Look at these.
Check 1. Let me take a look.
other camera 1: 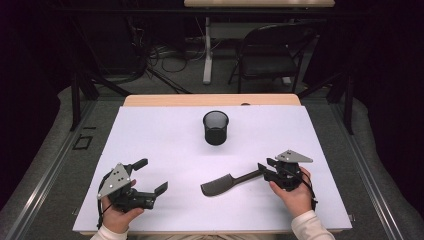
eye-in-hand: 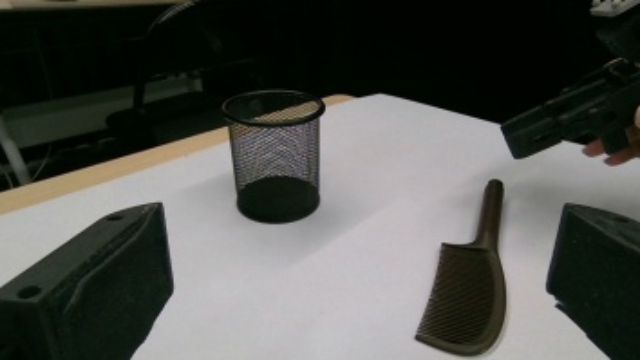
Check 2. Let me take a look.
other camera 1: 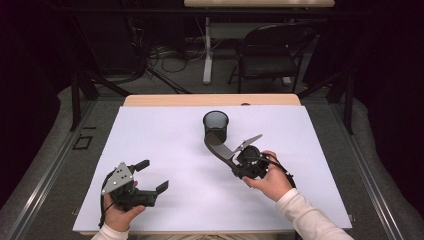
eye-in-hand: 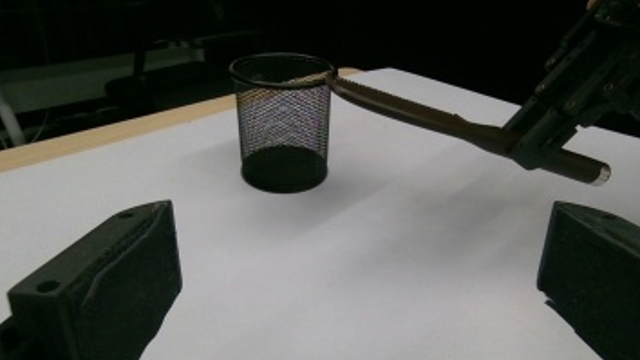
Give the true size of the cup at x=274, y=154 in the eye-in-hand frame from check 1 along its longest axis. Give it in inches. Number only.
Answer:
5.0
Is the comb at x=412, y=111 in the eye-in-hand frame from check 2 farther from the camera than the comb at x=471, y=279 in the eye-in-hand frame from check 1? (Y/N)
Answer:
N
